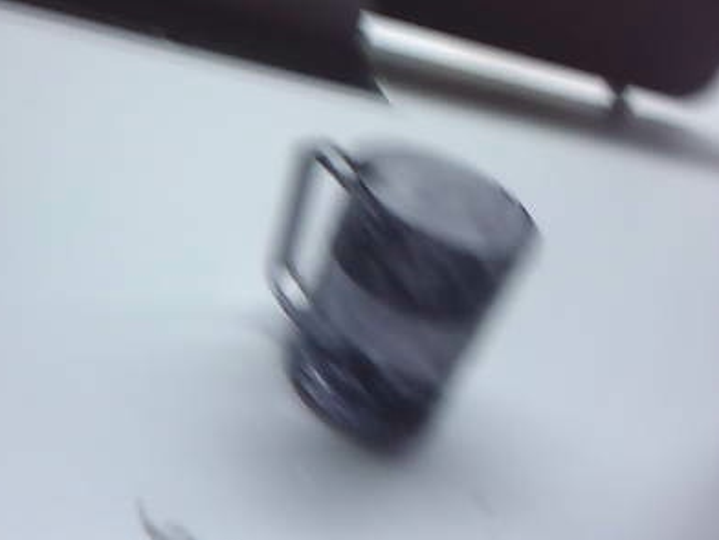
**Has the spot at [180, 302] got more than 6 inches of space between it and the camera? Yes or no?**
yes

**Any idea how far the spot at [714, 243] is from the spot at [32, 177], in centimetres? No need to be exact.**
around 52 centimetres

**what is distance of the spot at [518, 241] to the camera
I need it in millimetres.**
around 327 millimetres

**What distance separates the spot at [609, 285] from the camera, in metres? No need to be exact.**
around 0.55 metres

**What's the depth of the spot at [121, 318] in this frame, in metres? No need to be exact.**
around 0.35 metres

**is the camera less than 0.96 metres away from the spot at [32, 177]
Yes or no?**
yes

